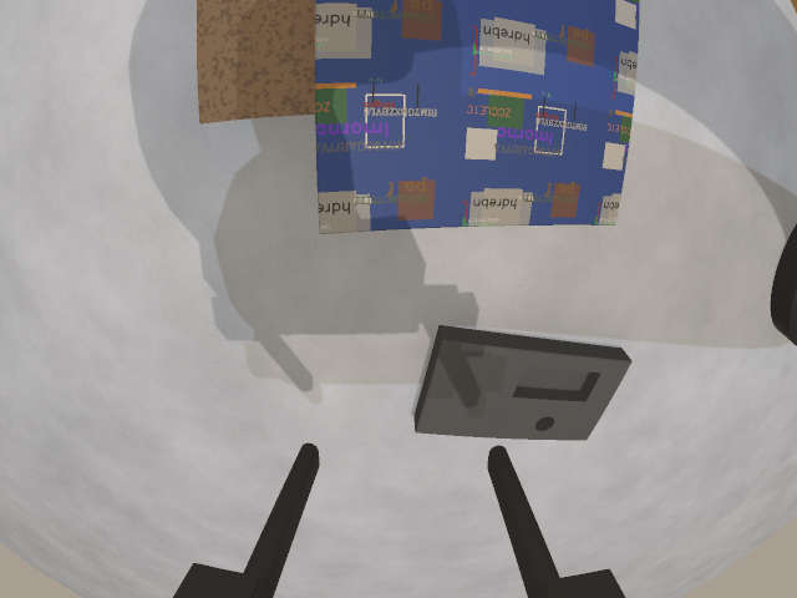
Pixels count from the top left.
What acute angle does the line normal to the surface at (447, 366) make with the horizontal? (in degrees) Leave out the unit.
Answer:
90
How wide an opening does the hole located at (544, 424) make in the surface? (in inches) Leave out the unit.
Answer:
0.4
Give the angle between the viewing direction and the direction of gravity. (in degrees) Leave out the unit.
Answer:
28
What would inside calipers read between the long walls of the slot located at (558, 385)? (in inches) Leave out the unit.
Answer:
0.6
